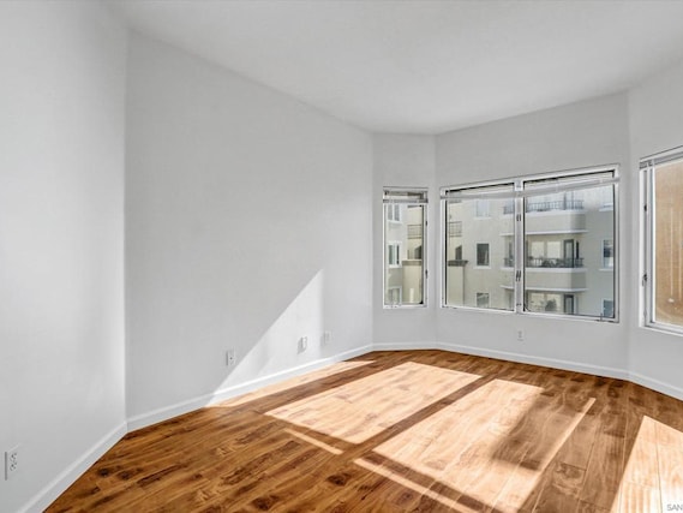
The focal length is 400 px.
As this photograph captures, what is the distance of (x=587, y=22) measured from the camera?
2.81 m

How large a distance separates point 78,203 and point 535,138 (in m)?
4.56

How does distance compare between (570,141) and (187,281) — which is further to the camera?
(570,141)

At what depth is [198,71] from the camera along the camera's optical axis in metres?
3.32

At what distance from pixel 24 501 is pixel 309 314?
2.82 meters

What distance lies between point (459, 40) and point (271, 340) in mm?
3067

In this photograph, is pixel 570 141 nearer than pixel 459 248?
Yes

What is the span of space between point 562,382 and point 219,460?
3.33 metres

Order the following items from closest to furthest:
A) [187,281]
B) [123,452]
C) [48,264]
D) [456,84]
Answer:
[48,264] → [123,452] → [187,281] → [456,84]

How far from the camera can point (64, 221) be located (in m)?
2.21

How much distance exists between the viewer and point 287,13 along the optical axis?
8.94 ft

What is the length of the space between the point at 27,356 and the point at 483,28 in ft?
11.2

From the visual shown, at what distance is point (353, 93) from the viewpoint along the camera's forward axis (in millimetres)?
4070

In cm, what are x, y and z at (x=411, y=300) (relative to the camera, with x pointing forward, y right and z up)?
(552, 96, -61)

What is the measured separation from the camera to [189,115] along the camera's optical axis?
325 cm

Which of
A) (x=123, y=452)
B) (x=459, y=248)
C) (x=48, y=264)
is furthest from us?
(x=459, y=248)

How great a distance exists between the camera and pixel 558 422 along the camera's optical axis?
304cm

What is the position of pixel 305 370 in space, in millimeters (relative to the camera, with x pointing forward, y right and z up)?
(4347, -388, -1231)

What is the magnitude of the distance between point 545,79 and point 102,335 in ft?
13.9

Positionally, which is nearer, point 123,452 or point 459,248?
point 123,452

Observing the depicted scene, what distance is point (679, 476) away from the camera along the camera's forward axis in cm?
228

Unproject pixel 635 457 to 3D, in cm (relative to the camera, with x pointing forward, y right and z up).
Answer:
(250, 184, -125)

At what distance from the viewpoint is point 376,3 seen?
2612mm
